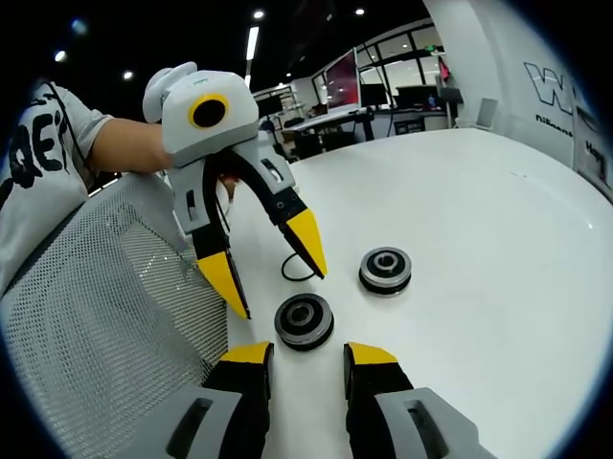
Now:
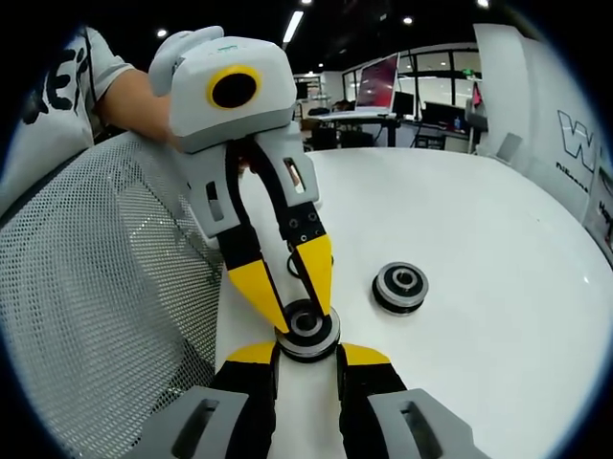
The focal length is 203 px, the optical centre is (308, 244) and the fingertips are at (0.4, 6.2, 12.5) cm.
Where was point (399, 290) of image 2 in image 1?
[383, 272]
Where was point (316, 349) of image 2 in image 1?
[312, 335]
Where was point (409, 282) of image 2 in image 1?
[391, 264]
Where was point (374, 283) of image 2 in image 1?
[360, 271]
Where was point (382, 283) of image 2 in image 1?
[366, 269]
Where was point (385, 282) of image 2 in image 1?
[368, 268]
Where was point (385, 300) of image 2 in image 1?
[371, 285]
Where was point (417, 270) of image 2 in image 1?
[397, 251]
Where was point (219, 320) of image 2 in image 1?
[229, 340]
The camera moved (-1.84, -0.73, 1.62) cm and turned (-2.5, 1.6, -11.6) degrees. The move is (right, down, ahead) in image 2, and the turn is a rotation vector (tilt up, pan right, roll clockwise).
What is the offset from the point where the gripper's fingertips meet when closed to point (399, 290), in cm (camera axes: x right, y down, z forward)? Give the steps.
Match in image 1: (383, 272)
Lens distortion: too large to triangulate
Depth ≈ 13.1 cm
Right of the camera ≈ 6.5 cm
Down from the camera ≈ 3.3 cm
From the fingertips = (right, down, depth) - fingertips = (6.5, 3.3, 13.1) - (0.4, 6.2, 12.5) = (6.1, -2.9, 0.6) cm
Between the fingers? no
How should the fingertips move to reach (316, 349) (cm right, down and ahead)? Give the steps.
Match in image 1: (312, 335)
Lens distortion: too large to triangulate
Depth ≈ 10.7 cm
Right of the camera ≈ 0.5 cm
Down from the camera ≈ 6.1 cm
From the fingertips = (right, down, depth) - fingertips = (0.5, 6.1, 10.7) - (0.4, 6.2, 12.5) = (0.1, -0.1, -1.8) cm
Between the fingers? yes
